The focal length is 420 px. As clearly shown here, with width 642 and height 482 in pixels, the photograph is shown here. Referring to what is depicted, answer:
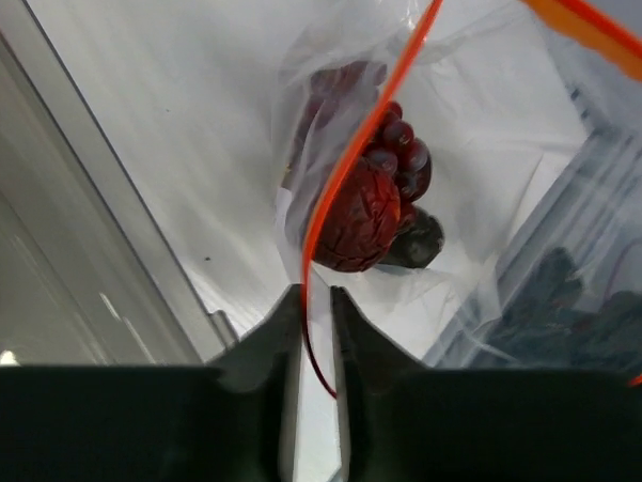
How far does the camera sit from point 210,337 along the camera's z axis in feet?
0.974

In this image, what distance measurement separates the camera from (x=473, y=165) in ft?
1.352

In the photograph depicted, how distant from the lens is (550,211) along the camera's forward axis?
0.461 m

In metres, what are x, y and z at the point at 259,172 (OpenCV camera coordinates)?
(-0.046, -0.051, 0.310)

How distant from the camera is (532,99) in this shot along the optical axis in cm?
44.9

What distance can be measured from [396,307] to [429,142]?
15.5 cm

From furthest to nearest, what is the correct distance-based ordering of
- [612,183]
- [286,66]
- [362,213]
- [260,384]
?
[612,183] → [286,66] → [362,213] → [260,384]

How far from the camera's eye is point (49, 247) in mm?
241

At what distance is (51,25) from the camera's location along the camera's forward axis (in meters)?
0.247

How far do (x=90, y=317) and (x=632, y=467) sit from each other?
279 millimetres

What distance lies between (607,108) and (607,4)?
0.117 metres

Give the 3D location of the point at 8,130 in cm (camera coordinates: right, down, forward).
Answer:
(-17.4, -6.1, 23.1)

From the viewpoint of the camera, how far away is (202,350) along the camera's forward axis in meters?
0.294

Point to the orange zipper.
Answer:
(340, 169)

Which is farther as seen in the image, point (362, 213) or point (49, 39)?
point (49, 39)

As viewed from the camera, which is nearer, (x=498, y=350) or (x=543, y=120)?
(x=498, y=350)

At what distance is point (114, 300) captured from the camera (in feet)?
0.854

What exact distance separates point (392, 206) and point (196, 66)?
0.175 m
